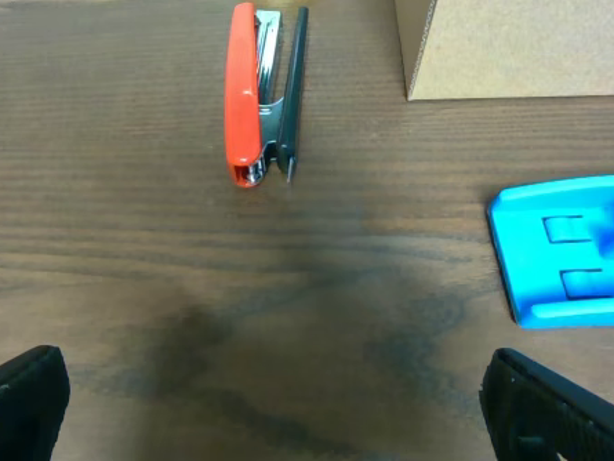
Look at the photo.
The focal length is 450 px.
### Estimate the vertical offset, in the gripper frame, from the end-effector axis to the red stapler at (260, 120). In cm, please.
up 2 cm

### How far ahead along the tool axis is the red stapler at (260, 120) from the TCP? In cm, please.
13 cm

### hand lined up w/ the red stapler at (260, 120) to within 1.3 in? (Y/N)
Y

